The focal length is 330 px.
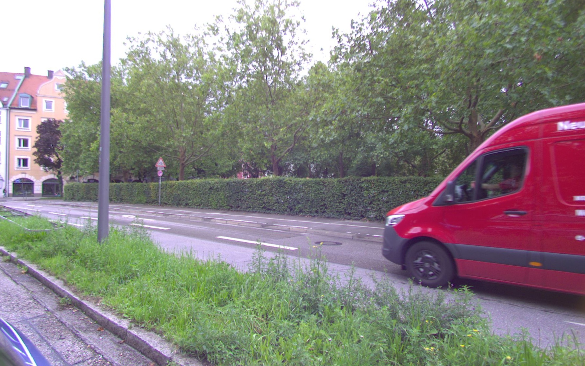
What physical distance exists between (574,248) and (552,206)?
1.69 feet

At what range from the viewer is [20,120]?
189 ft

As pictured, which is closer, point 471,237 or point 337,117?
point 471,237

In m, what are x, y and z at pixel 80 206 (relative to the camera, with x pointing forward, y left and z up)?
(28.03, 18.73, -2.00)

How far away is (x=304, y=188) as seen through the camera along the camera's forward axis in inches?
630

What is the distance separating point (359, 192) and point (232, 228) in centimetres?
556

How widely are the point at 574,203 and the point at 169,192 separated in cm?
2349

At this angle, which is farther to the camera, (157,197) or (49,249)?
(157,197)

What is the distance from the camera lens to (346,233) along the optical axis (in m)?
10.9

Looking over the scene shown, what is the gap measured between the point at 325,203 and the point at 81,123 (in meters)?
32.3

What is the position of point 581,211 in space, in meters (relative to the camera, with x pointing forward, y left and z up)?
(3.91, -3.34, -0.32)

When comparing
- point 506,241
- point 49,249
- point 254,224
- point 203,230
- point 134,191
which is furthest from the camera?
point 134,191

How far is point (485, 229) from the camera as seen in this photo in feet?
14.8

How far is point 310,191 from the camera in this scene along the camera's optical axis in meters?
15.9

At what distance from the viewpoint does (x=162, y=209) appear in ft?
76.6

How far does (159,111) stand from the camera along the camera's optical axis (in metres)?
25.9

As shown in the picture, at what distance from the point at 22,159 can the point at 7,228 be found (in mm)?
65309

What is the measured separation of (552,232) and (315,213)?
468 inches

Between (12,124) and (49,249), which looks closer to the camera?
(49,249)

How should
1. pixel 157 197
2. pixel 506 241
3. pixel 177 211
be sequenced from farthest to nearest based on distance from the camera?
pixel 157 197, pixel 177 211, pixel 506 241

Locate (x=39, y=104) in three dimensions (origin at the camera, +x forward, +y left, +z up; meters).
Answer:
(58.92, 47.18, 14.23)

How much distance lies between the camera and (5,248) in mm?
7166

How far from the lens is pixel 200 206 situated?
21.6 meters
